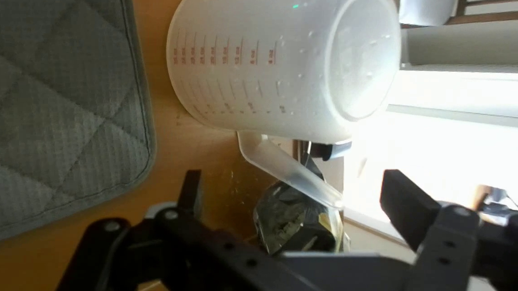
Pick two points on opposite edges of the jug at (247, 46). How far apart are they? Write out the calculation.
True span ~ 15.8 cm
Endpoints: (173, 16), (384, 103)
Span in the image = sqrt((384 - 173)**2 + (103 - 16)**2) = 228 px
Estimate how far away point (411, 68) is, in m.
1.55
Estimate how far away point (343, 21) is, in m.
0.17
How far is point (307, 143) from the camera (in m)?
0.36
